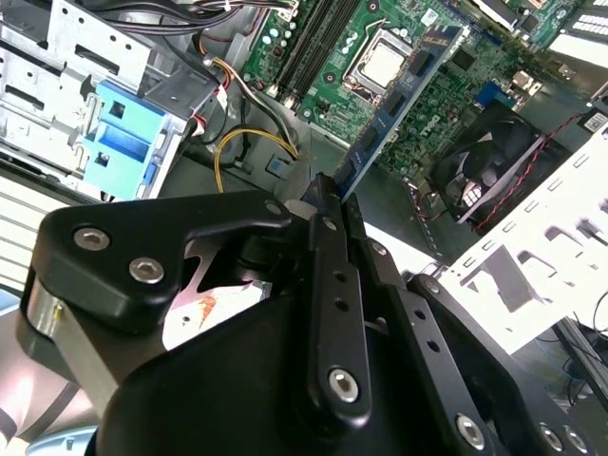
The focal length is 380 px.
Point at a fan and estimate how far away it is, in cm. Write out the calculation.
Pixel: (499, 161)
Edge pixels: (448, 211), (532, 127)
Size in pixels = √((532 - 448)² + (211 - 127)²) = 119 px
True size ≈ 9.2 cm
Depth = focal length · true size / size in pixels = 380 · 9.2 / 119 = 29.4 cm
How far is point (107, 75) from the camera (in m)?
0.249
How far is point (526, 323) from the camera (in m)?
0.604
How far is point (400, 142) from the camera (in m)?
0.422
